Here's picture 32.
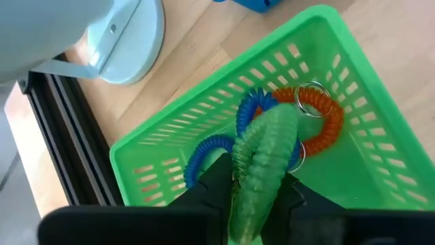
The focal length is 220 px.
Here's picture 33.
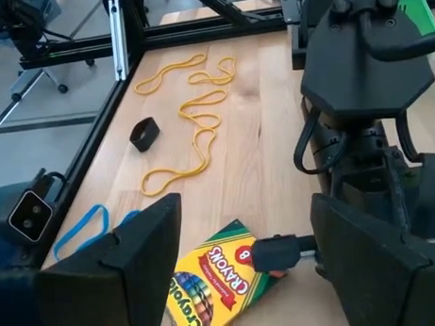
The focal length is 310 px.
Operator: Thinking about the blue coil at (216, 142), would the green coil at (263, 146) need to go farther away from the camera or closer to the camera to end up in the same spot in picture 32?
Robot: farther
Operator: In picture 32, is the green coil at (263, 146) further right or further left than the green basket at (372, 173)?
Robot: left
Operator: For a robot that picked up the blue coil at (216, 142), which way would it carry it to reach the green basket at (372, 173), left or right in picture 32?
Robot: right
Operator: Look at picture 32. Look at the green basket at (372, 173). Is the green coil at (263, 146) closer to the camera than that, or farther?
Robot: closer
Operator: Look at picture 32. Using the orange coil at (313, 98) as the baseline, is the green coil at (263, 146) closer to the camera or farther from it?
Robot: closer
